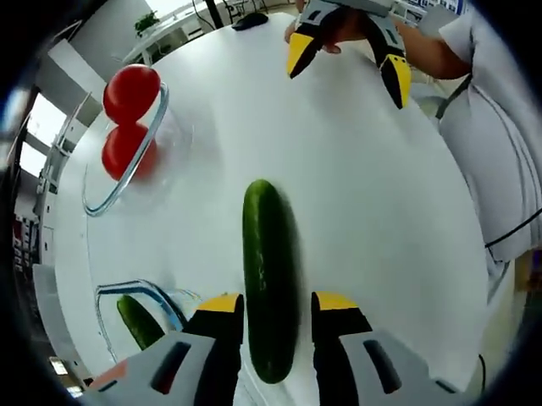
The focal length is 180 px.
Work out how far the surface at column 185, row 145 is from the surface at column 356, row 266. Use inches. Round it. Approximately 8in.
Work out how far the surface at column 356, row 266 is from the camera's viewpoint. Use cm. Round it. Approximately 12cm.
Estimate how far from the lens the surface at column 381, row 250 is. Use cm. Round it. Approximately 12cm.
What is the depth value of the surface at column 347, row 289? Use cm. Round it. Approximately 12cm.
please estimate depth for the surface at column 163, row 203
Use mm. Approximately 165mm.
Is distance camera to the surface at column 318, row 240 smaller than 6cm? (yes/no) No.
